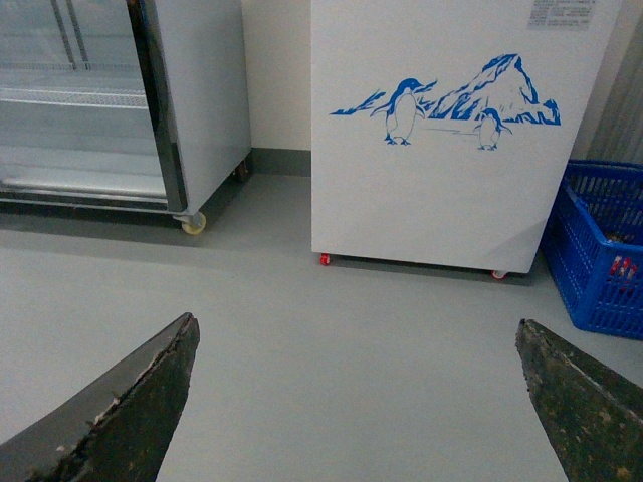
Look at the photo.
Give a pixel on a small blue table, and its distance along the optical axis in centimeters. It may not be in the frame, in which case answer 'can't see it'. can't see it
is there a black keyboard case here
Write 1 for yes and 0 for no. 0
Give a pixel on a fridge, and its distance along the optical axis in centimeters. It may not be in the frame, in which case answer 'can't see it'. (442, 132), 74.1 cm
